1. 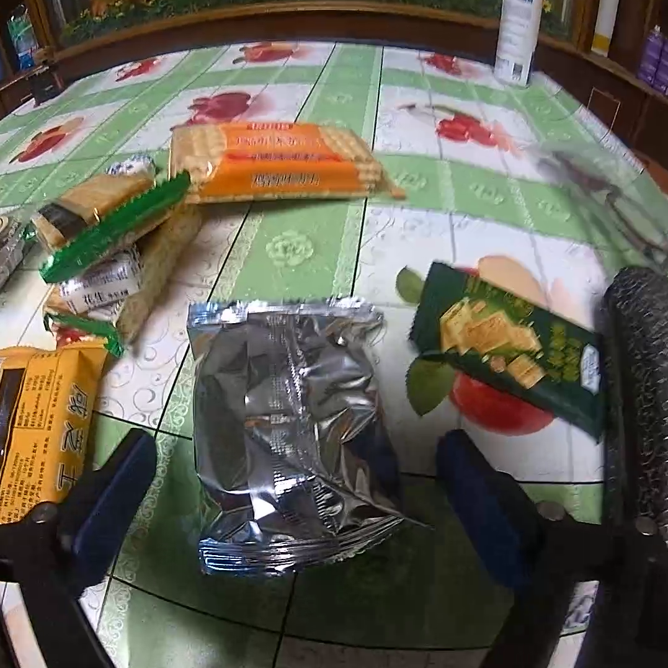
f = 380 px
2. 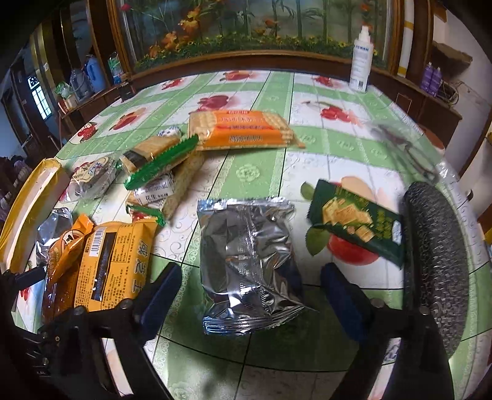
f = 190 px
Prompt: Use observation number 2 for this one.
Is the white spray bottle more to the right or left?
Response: right

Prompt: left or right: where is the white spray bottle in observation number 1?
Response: right

